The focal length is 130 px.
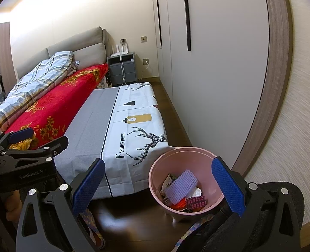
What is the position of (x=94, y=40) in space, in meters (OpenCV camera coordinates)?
(-0.764, -1.066, 1.279)

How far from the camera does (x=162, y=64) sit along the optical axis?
1.375 metres

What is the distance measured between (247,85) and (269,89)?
74 millimetres

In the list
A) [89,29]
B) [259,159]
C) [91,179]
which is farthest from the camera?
[89,29]

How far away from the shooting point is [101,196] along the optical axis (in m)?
0.416

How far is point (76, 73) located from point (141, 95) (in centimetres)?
97.0

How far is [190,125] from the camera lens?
776 mm

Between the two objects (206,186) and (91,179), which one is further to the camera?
(206,186)

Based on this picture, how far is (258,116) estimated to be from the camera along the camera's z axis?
22.5 centimetres

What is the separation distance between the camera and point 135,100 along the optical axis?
0.730 m

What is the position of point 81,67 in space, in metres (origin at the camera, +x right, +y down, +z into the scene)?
(-0.911, -0.725, 1.334)

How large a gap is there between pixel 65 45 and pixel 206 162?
1.954m

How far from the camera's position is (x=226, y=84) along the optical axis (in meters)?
0.339

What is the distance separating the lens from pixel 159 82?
1.857m

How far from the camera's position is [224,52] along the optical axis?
0.305 m

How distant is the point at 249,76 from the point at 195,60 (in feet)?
1.133

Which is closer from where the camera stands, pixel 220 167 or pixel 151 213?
pixel 220 167
